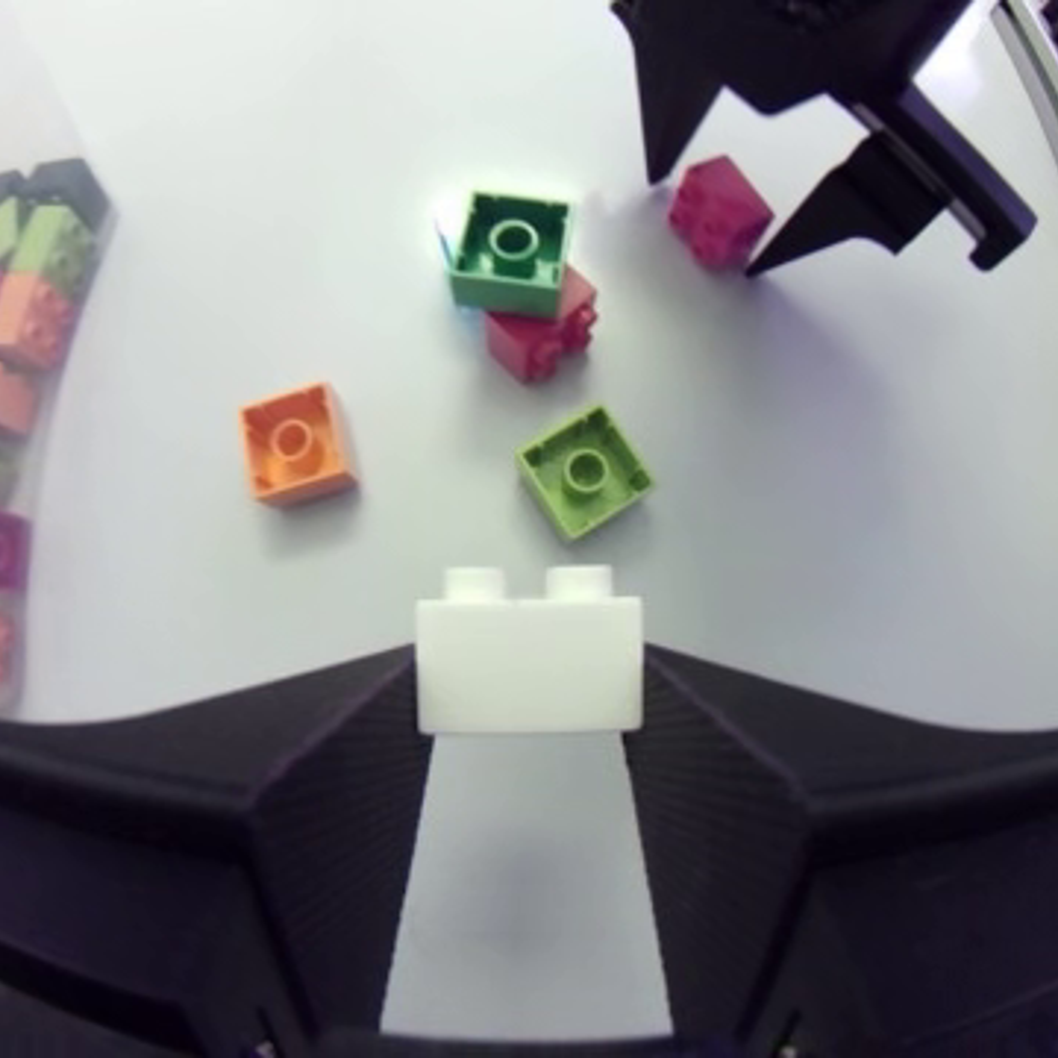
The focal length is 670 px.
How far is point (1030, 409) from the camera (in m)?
0.232
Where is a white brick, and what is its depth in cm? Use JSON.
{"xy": [530, 636], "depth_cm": 9.5}
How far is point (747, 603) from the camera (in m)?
0.213
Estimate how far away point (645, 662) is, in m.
0.094
